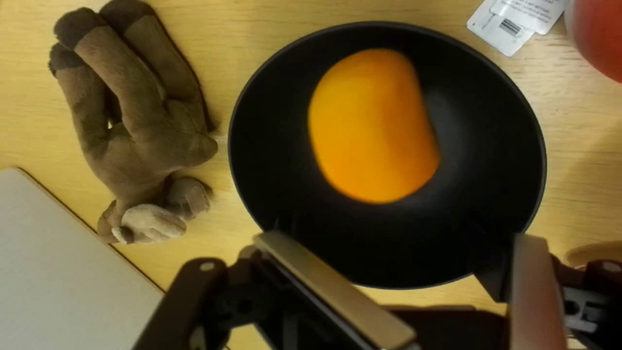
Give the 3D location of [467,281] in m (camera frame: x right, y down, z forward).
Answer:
(0.133, 0.090, 0.307)

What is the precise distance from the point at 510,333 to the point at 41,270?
43.6 cm

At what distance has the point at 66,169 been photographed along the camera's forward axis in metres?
0.382

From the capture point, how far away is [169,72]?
25.4 cm

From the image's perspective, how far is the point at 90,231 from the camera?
423mm

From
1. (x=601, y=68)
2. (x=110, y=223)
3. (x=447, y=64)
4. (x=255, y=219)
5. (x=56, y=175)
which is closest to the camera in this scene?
(x=601, y=68)

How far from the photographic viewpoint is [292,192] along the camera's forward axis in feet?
0.864

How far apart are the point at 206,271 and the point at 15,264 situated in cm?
36.6

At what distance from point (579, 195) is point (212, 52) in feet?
0.884

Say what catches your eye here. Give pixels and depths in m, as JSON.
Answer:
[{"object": "black bowl", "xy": [491, 194], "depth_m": 0.212}, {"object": "orange", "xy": [374, 127], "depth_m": 0.159}]

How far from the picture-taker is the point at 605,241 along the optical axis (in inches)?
9.78

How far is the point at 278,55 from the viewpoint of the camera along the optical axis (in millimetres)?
175

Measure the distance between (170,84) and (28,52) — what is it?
6.26 inches

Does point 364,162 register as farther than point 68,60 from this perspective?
No

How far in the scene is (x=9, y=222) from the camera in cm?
36.6

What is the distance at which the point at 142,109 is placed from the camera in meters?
0.239

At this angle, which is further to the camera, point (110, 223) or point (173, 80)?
point (110, 223)

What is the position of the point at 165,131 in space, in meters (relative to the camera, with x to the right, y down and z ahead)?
(-0.103, -0.032, 0.249)
